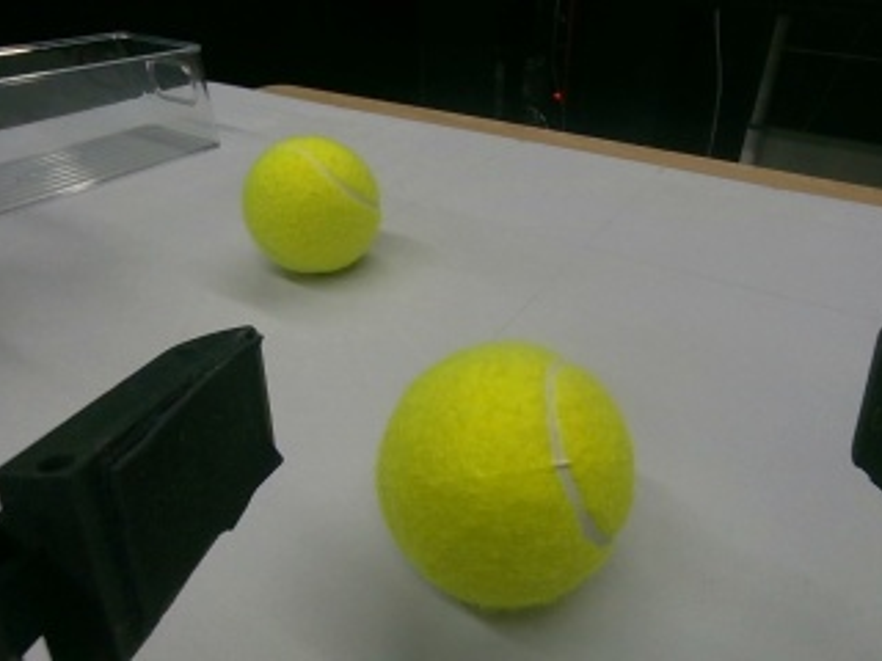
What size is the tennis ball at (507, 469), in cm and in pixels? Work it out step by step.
True size ~ 6.0 cm
Edge pixels: (447, 590), (563, 358)
Size in the image = sqrt((563 - 447)**2 + (590 - 358)**2) = 259 px
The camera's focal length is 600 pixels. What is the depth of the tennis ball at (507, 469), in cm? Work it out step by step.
Depth = focal length * true size / size in the image = 600 * 6.0 / 259 = 13.9 cm
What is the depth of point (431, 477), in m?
0.130
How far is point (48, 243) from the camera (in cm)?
32.9
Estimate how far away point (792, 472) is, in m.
0.200
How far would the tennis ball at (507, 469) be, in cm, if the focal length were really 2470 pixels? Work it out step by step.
Depth = focal length * true size / size in the image = 2470 * 6.0 / 259 = 57.2 cm
